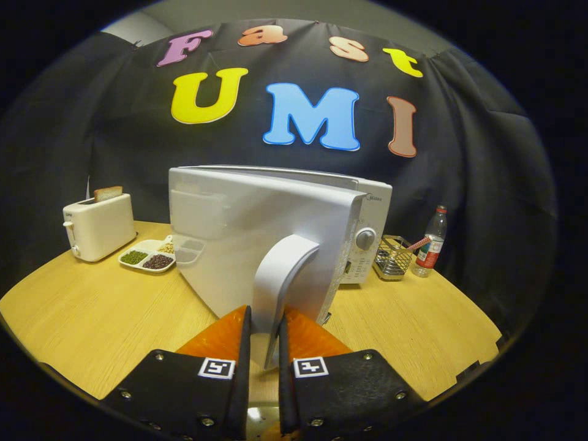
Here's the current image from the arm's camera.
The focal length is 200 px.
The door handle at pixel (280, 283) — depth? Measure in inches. Close to 4.1 inches.
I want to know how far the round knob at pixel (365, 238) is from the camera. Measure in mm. 347 millimetres.
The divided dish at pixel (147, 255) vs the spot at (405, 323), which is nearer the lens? the spot at (405, 323)
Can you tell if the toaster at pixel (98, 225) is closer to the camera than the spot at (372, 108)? yes
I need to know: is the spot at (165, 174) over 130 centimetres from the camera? no
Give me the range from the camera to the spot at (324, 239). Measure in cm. Around 11.2 centimetres.
